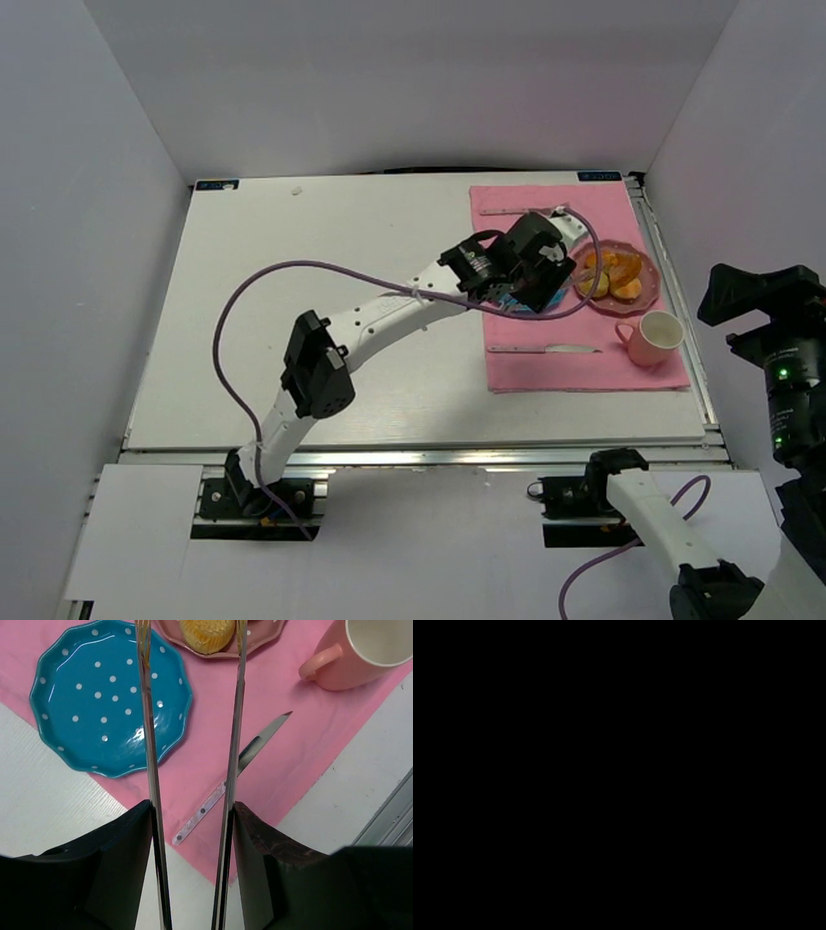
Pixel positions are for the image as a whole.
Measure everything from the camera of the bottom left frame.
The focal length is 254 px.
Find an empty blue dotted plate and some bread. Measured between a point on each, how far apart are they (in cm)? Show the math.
Empty blue dotted plate: pixel (97, 697), depth: about 32.4 cm
Bread: pixel (207, 634), depth: about 28.9 cm
Gap in the image plane: about 15.4 cm
Depth gap = 32.4 - 28.9 = 3.5 cm
Distance = sqrt(gap in the image plane^2 + depth gap^2) = sqrt(15.4^2 + 3.5^2) = 15.8 cm
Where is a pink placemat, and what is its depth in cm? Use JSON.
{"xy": [310, 730], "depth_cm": 33.8}
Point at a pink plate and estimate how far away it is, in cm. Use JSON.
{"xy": [266, 638], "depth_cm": 31.9}
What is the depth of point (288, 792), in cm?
33.7
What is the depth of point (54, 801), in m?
0.330
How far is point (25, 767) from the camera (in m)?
0.329
